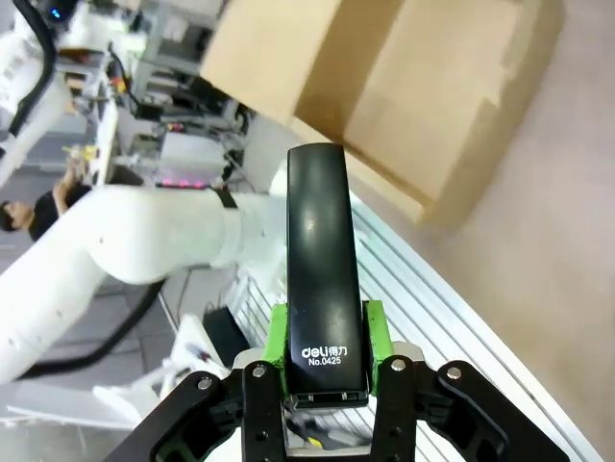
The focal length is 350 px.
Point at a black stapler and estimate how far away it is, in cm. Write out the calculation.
Position in the image: (316, 241)
Opposite edges: (288, 277), (358, 274)
Apparent size = √((358 - 288)² + (277 - 274)²) = 70 px
True size ≈ 2.7 cm
Distance from the camera = focal length · true size / apparent size = 350 · 2.7 / 70 = 13.5 cm
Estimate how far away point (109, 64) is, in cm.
177.9
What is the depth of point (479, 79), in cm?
28.4
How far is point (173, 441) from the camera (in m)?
0.082
